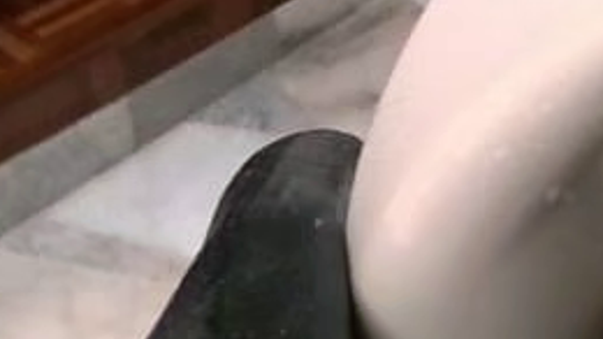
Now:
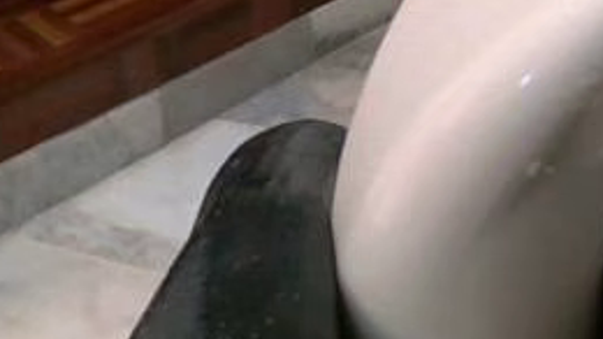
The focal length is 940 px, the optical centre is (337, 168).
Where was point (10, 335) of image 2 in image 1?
out of view
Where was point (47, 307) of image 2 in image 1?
[27, 317]
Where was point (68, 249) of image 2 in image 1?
[45, 259]
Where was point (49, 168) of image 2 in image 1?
[23, 180]
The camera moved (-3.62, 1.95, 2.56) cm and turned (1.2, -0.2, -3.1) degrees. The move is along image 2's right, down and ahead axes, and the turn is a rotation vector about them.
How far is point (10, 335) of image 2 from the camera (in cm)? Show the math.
In image 1: out of view, so can't triangulate
Estimated depth ≈ 99.6 cm
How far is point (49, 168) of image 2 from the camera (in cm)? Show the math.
In image 1: (23, 180)
Lens distortion: small
Corrected for the turn = (23, 180) rotated by (-1.2, 0.2, 3.1) degrees = (26, 183)
Parallax in x = 26 - 49 = -23 px
Pixels from centre = 26 - 337 = -311 px
Depth = (focal length * move right - pixels from centre * move ahead) / parallax = (940 * (-3.62) - (-311) * 2.56) / (-23) = (-3402.8 - (-796.16)) / (-23) = -2606.64 / (-23) = 113.3 cm
